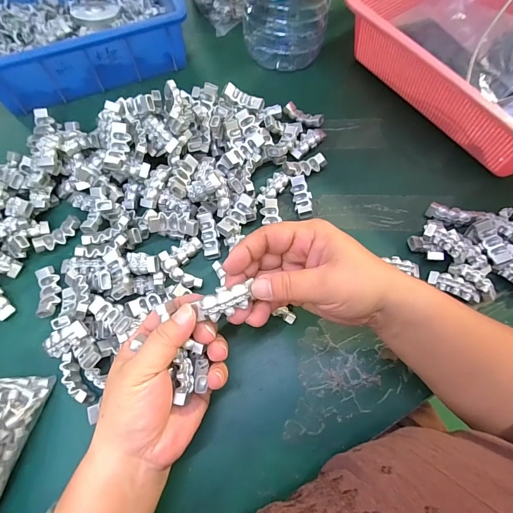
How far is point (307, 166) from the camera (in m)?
0.364
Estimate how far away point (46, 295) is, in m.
0.307
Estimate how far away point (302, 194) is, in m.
0.351
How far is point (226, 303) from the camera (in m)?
0.232
